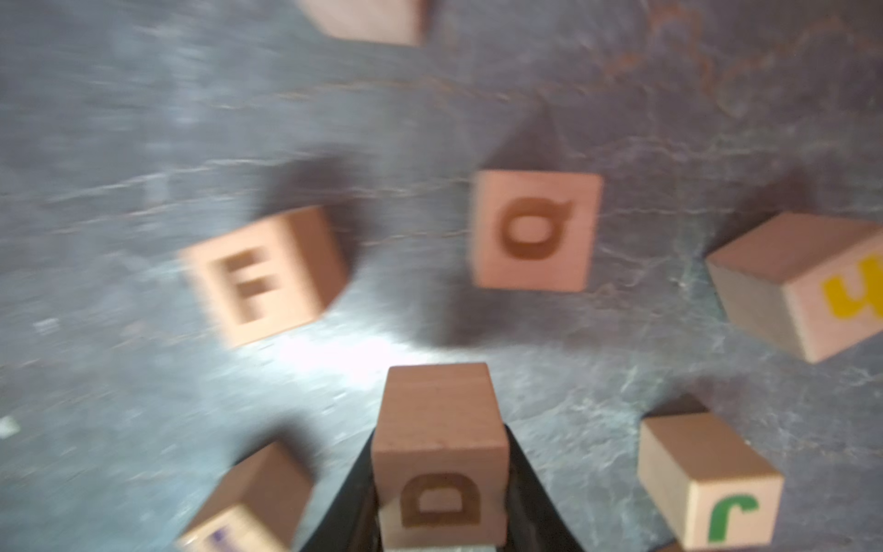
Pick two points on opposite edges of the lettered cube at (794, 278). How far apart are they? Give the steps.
Actual size ≈ 4.2 cm
Opposite edges: (794, 213), (794, 354)
Apparent size = 354 − 213 = 141 px
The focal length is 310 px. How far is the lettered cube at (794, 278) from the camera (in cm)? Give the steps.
Distance = focal length × actual size ÷ apparent size = 310 × 4.2 ÷ 141 = 9.2 cm
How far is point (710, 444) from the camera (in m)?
0.115
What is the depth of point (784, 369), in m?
0.124
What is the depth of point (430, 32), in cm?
9.6
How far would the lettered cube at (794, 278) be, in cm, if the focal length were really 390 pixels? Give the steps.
Distance = focal length × actual size ÷ apparent size = 390 × 4.2 ÷ 141 = 11.6 cm
